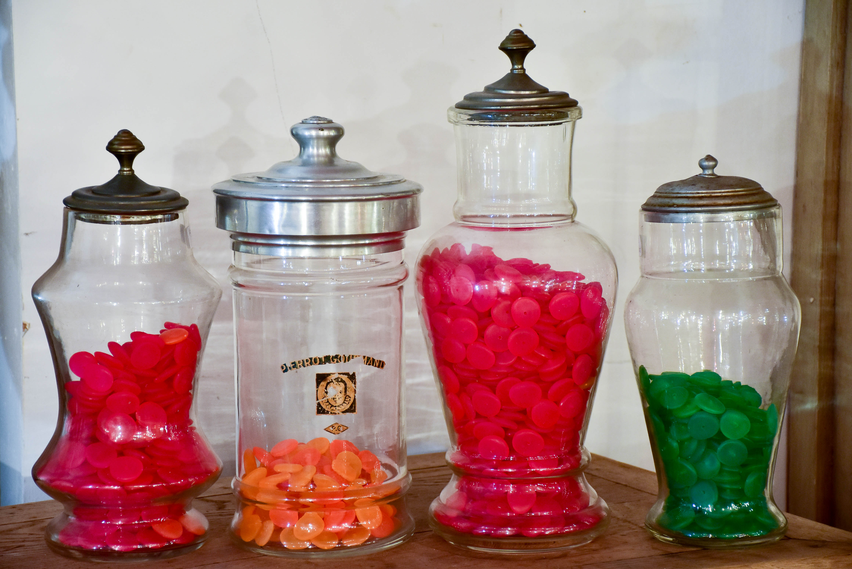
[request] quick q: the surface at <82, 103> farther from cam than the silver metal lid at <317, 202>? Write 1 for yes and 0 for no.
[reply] 1
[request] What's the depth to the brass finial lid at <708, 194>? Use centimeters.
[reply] 87
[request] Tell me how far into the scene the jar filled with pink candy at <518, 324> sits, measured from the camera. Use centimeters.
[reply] 86
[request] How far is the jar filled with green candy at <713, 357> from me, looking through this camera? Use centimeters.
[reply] 90
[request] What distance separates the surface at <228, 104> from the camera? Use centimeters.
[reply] 105
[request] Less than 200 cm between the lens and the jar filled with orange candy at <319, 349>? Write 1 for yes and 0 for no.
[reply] 1
